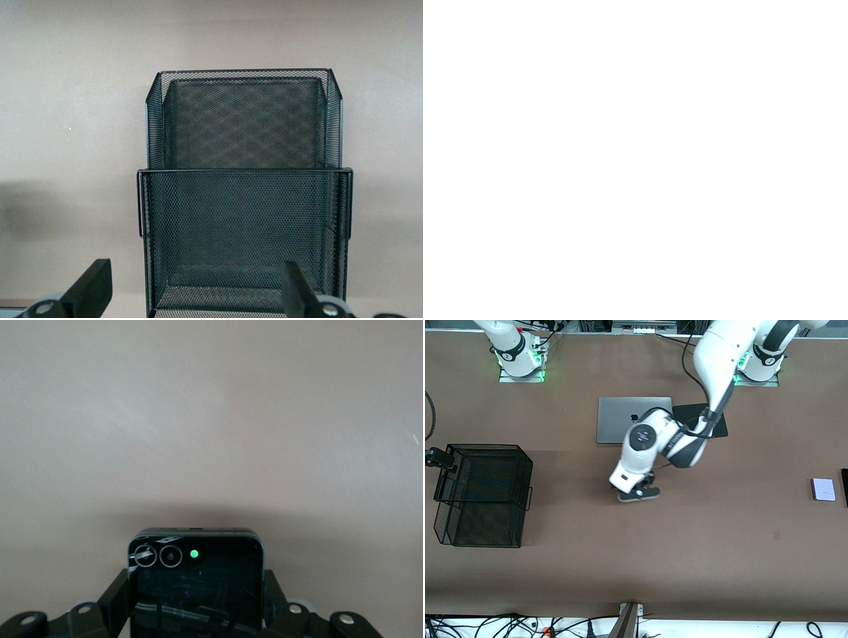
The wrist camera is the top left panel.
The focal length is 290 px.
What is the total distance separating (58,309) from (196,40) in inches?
17.86

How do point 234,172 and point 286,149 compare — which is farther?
point 286,149

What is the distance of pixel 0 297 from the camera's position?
21.90 inches

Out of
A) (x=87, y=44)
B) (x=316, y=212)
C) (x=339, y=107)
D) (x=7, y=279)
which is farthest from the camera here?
(x=7, y=279)

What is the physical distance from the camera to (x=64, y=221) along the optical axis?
532 mm

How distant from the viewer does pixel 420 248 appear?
1.545 ft

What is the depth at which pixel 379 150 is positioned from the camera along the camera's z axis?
466 mm

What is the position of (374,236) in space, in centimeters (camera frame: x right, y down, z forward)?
(27.5, 13.0, 47.7)

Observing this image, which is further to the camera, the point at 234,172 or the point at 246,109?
the point at 246,109

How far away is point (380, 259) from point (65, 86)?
619 millimetres

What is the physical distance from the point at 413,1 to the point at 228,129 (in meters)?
0.351

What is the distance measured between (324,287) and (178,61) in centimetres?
41.8

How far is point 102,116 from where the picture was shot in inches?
20.06

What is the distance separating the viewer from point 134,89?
19.68 inches

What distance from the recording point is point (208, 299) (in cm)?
40.2

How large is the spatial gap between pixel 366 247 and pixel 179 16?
498 millimetres

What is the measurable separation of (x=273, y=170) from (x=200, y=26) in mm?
286

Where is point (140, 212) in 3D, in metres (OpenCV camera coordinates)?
(-0.090, 0.069, 0.370)

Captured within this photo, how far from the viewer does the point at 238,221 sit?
48.5 cm

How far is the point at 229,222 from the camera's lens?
1.597 ft

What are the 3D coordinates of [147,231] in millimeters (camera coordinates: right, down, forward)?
(-82, 92, 373)

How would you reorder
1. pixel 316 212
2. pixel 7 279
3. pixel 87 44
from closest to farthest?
1. pixel 316 212
2. pixel 87 44
3. pixel 7 279

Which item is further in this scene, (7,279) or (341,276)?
(7,279)
